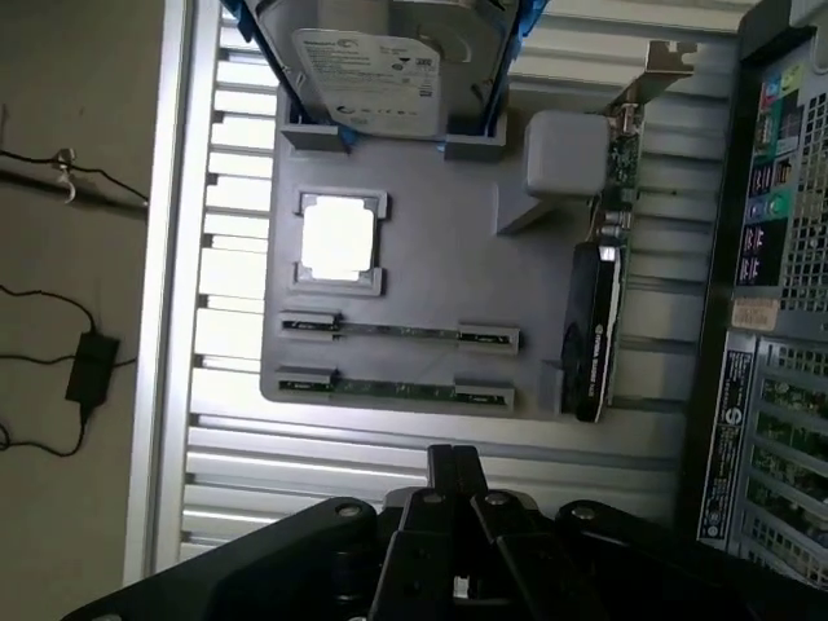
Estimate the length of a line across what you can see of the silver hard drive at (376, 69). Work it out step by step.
True span: about 10.2 cm
Endpoints: (281, 69), (505, 69)
Span in the image = 505 - 281 = 224 px
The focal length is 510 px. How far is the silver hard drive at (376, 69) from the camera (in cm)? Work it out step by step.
Depth = focal length * true span / span in the image = 510 * 10.2 / 224 = 23.2 cm
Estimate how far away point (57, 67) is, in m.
1.216
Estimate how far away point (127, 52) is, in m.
1.206
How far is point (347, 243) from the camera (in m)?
0.309
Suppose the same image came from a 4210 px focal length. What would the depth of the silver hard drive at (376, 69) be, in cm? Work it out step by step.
Depth = focal length * true span / span in the image = 4210 * 10.2 / 224 = 191.7 cm
